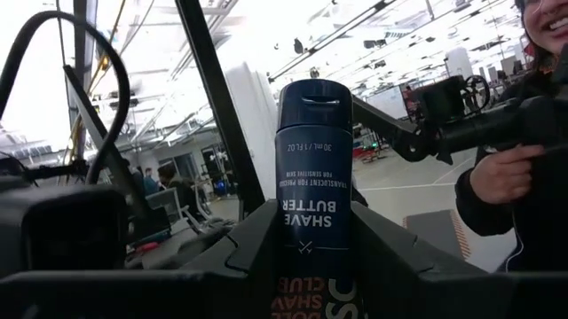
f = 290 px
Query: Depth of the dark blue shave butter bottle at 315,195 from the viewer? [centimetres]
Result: 9.3 centimetres
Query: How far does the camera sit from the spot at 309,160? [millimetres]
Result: 96 millimetres
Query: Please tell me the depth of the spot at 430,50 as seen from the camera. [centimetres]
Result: 449.0 centimetres
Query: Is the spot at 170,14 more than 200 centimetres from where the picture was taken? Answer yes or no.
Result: yes
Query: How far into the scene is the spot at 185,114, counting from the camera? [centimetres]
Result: 470.1 centimetres
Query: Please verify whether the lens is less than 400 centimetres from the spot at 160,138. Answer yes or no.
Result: no
